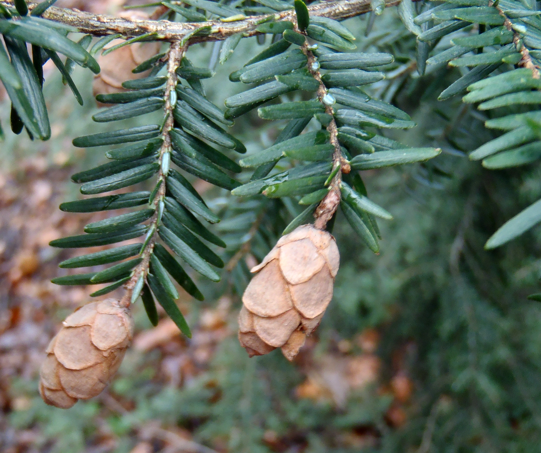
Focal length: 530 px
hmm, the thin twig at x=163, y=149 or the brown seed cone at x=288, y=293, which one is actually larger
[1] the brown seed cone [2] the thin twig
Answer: 2
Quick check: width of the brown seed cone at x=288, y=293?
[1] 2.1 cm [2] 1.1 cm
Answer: 2
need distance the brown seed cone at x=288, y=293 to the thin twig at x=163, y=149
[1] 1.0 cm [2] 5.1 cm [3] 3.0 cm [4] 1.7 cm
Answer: 3
